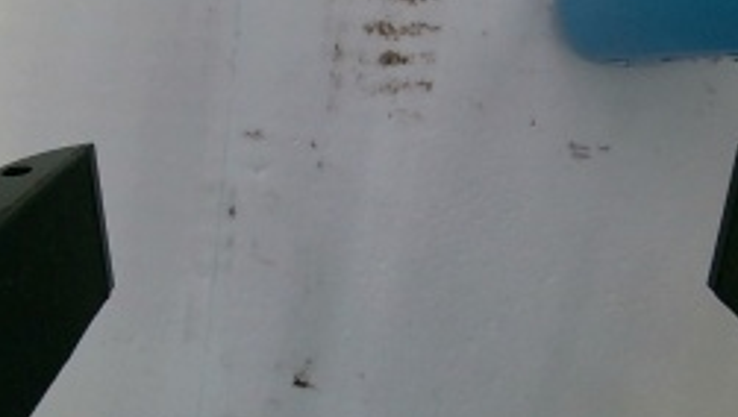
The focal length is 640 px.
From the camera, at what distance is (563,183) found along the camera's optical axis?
0.827ft

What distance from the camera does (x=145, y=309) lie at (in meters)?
0.260

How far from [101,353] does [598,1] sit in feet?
0.752

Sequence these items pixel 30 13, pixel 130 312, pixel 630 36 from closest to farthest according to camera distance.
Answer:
pixel 630 36
pixel 30 13
pixel 130 312

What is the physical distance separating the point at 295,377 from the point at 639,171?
0.160m

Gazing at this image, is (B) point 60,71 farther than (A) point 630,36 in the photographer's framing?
Yes

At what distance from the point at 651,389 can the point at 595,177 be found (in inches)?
3.64

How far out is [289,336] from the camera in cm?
26.3

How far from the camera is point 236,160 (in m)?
0.248

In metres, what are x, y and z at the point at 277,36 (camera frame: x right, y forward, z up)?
(-0.035, 0.238, 0.066)

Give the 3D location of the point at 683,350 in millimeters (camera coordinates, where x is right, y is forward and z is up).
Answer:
(128, 268, -58)

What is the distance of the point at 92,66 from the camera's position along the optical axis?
9.39 inches

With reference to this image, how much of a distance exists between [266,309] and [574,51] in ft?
0.516

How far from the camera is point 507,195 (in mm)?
253

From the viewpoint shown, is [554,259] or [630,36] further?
[554,259]

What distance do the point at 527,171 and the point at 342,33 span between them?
9.0cm

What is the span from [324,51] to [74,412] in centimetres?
18.1

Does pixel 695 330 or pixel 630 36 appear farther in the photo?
pixel 695 330

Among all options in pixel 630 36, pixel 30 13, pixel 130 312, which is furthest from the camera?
pixel 130 312

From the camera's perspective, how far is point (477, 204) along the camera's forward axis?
9.96 inches

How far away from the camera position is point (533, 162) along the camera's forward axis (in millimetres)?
250

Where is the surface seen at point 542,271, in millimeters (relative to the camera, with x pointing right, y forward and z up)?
(69, 260, -25)

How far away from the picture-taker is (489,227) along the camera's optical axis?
25.5 centimetres
